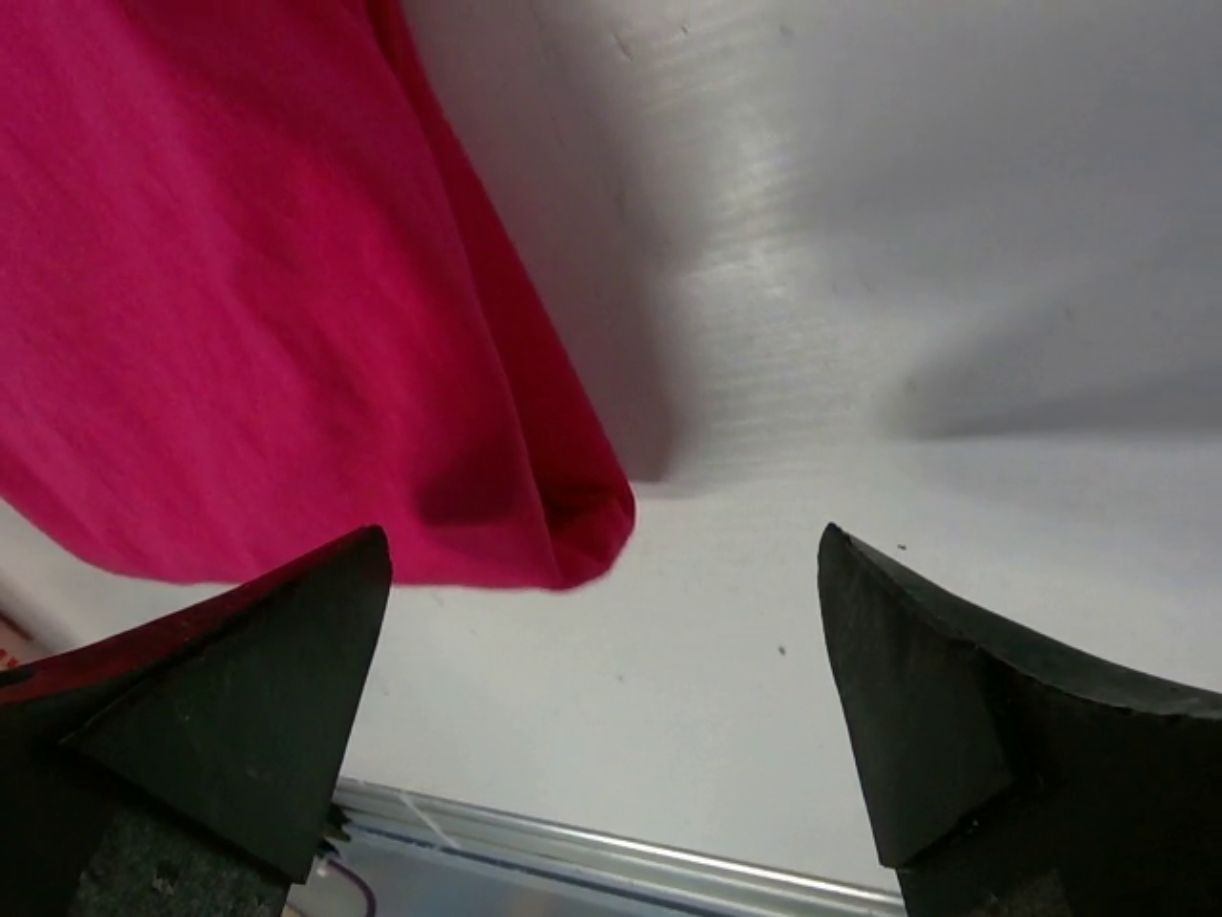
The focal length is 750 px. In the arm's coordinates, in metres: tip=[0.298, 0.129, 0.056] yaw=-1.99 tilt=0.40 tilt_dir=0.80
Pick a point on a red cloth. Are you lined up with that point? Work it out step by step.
Red cloth: at (277, 339)
Going straight down, the gripper lands at: (673, 417)
Gap right in the picture ~ -0.071 m
Gap up in the picture ~ 0.030 m
Picture right, in the arm's axes = (cos(yaw), sin(yaw)) = (cos(-1.99), sin(-1.99)) = (-0.407, -0.913)
Picture up, in the arm's axes = (-sin(yaw), cos(yaw)) = (0.913, -0.407)
Move = gap right * picture right + gap up * picture up = -0.071 * (-0.407, -0.913) + 0.030 * (0.913, -0.407) = (0.056, 0.053) m
Goal = tip + move = (0.298, 0.129) + (0.056, 0.053) = (0.354, 0.182) m
Distance to move = sqrt(0.056**2 + 0.053**2) = 0.077 m
Lined up (within 0.02 m)? 0.077 >= 0.02, so no
